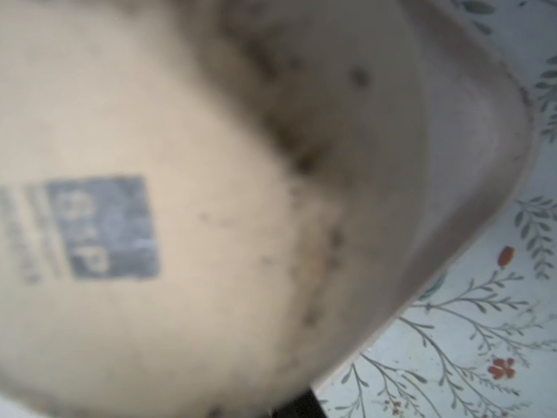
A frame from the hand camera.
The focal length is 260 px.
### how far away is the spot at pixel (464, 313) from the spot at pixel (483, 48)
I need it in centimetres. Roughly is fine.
11 centimetres

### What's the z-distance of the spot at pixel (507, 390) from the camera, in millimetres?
159 millimetres

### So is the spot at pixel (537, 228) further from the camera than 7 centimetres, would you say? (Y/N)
Y

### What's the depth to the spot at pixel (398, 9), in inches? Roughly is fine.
4 inches

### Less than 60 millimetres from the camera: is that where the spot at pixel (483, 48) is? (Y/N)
N

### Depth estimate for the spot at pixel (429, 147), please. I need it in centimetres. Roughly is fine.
11 centimetres

